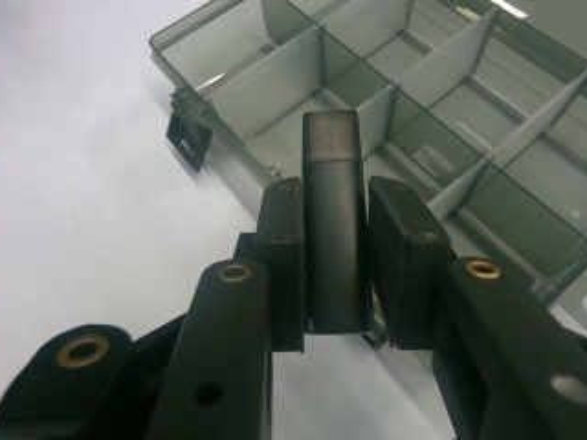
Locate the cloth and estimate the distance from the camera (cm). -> cloth not visible
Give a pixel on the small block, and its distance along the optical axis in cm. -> [334, 220], 10 centimeters
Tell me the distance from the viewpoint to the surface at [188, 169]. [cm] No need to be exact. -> approximately 21 centimeters
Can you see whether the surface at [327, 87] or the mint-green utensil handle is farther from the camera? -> no mint-green utensil handle in this image
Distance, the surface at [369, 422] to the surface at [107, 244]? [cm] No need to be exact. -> approximately 14 centimeters
